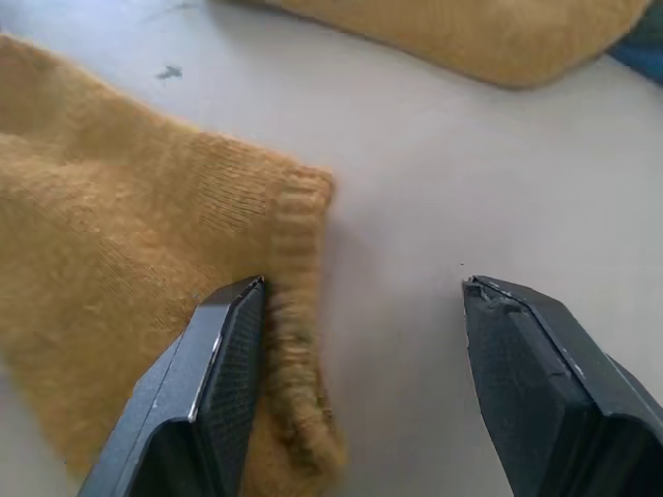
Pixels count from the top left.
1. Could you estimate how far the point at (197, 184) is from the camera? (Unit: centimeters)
11.0 cm
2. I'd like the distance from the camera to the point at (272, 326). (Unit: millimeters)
96 mm
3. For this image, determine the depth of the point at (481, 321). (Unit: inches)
3.5 in
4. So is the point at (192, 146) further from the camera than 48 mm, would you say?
Yes
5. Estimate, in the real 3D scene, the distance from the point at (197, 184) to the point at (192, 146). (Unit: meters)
0.013 m
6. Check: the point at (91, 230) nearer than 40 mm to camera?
No
